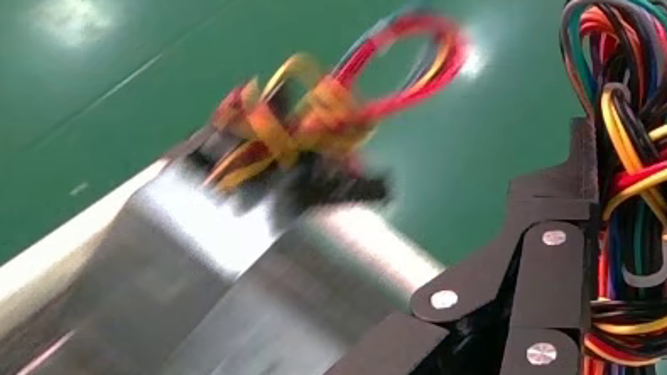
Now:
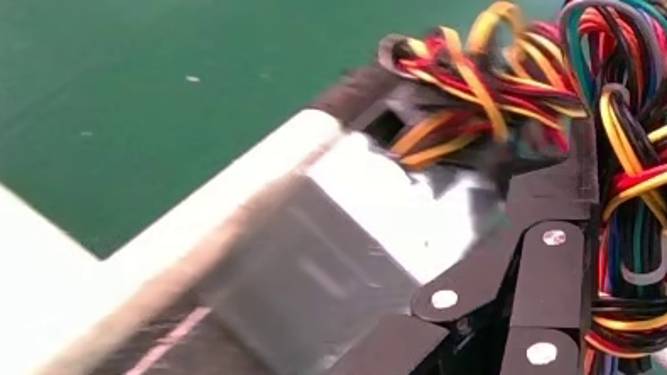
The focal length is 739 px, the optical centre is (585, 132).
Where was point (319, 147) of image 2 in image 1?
[150, 184]
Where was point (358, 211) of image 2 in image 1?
[182, 231]
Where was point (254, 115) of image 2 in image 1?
hidden
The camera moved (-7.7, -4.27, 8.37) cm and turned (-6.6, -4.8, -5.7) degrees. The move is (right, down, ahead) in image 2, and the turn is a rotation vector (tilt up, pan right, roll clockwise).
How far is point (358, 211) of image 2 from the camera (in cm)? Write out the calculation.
Same point in image 1: (182, 231)
Lens distortion: small
Corrected for the turn = (182, 231) rotated by (6.6, 4.8, 5.7) degrees = (258, 108)
Shift in y = 108 − 211 = -103 px
Pixels from centre = 108 − 132 = -24 px
Depth = (focal length × move down − pixels from centre × move ahead) / shift = (739 × (-4.27) − (-24) × 8.37) / (-103) = (-3155.53 − (-200.88)) / (-103) = -2954.65 / (-103) = 28.7 cm
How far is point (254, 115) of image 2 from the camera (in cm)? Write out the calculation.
Same point in image 1: hidden, so can't triangulate
Depth by eye ≈ 114.7 cm
